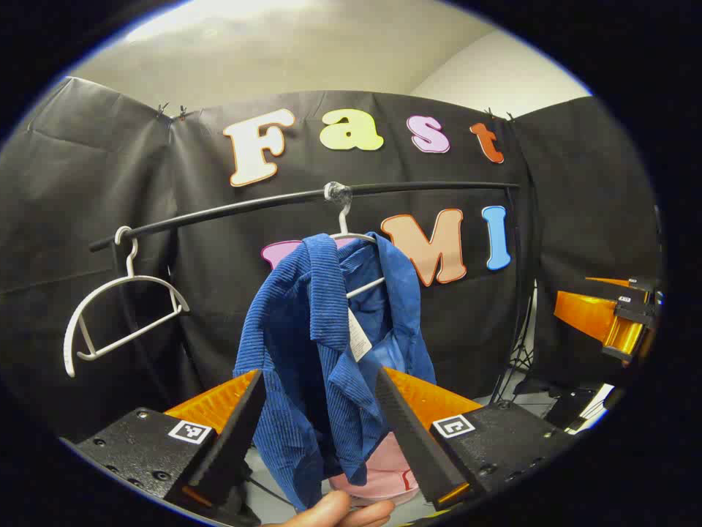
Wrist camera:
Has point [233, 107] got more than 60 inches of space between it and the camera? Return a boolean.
False
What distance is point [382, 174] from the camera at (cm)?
Approximately 73.1 centimeters.
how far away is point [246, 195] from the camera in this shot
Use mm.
Approximately 662 millimeters.
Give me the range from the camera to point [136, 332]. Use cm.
Approximately 22.4 centimeters.
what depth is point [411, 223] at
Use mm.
Approximately 729 millimeters.
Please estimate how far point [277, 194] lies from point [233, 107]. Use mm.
Approximately 508 millimeters.
